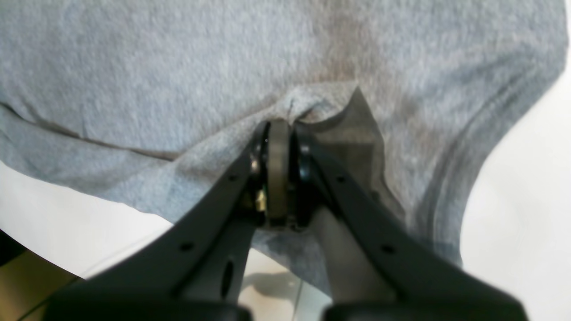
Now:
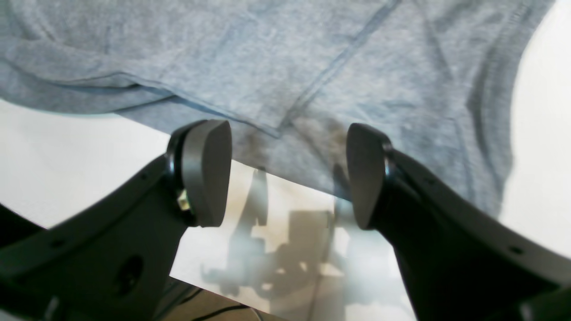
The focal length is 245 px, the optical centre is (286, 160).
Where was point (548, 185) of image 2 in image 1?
[501, 272]
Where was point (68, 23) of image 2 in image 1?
[46, 94]
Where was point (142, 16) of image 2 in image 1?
[111, 92]
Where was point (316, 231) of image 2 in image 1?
[288, 292]
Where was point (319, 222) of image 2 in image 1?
[290, 285]
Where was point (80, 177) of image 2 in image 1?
[85, 233]
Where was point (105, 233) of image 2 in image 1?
on the gripper
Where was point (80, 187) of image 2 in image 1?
[87, 241]
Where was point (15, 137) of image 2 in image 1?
[25, 195]
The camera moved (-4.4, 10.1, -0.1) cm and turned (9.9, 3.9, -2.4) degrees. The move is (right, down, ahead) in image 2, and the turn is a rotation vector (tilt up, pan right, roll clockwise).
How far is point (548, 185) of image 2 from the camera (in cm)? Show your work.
In image 1: (501, 272)
Lens distortion: small
With the camera's turn undone = (501, 272) rotated by (-9.9, -3.9, 2.4) degrees = (487, 329)
Shift in y = 329 - 185 = 144 px
Pixels from centre = 329 - 160 = 169 px
Depth = (focal length * move down - pixels from centre * move ahead) / shift = (245 * 10.1 - 169 * (-0.1)) / 144 = (2474.5 - (-16.9)) / 144 = 2491.4 / 144 = 17.3 cm
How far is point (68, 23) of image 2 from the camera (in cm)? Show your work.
In image 1: (46, 94)
Lens distortion: small
With the camera's turn undone = (46, 94) rotated by (-9.9, -3.9, 2.4) degrees = (23, 124)
Shift in y = 124 - 23 = 101 px
Pixels from centre = 124 - 160 = -36 px
Depth = (focal length * move down - pixels from centre * move ahead) / shift = (245 * 10.1 - (-36) * (-0.1)) / 101 = (2474.5 - 3.6) / 101 = 2470.9 / 101 = 24.5 cm
